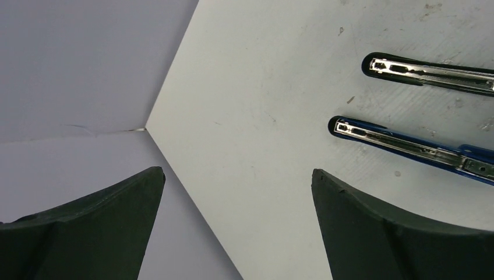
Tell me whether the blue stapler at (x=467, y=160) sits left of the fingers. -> nope
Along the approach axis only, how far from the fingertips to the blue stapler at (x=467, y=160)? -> 0.064 meters
